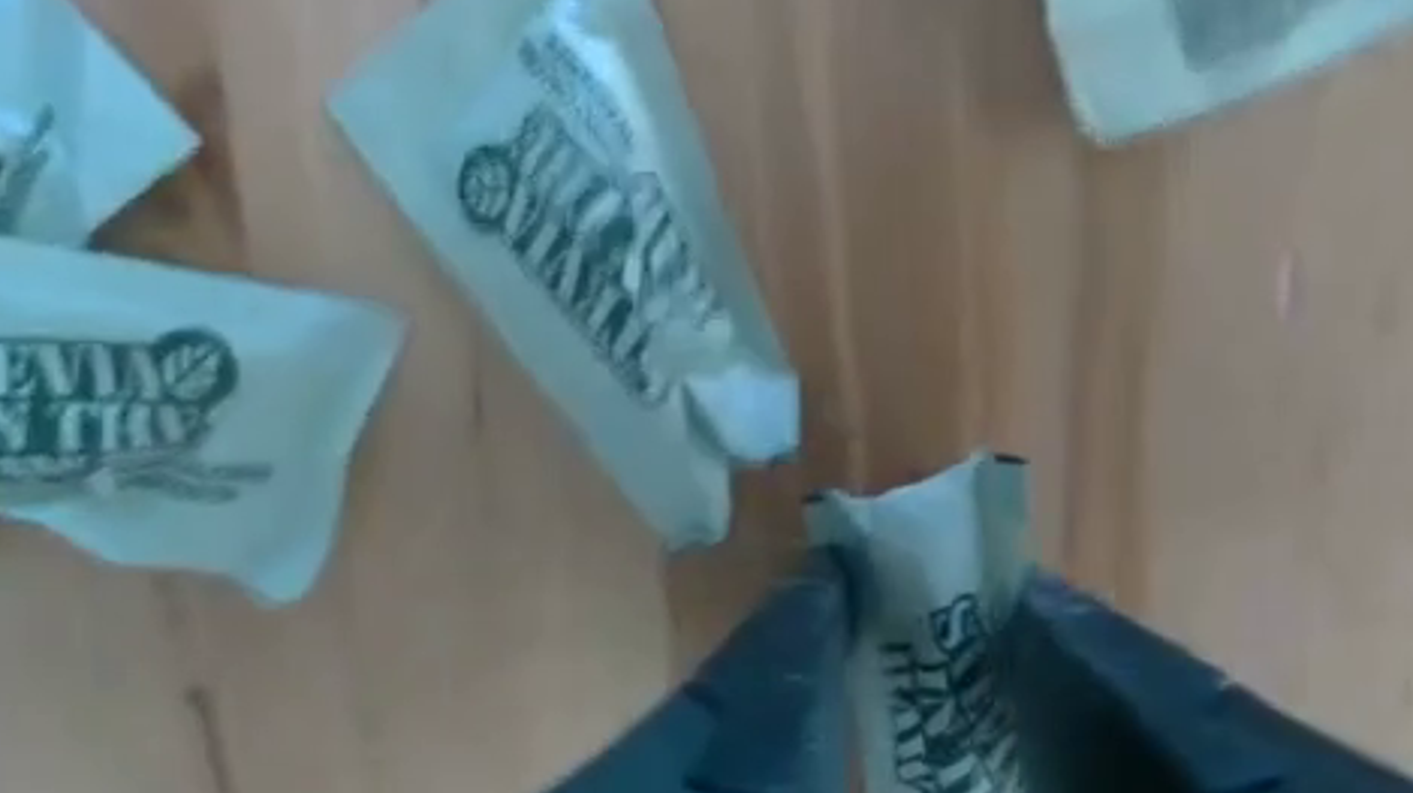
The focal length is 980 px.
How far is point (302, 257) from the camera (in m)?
0.090
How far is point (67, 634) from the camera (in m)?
0.101
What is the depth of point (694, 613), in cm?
9.7
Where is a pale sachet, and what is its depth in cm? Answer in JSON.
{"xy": [513, 113], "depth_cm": 8.6}
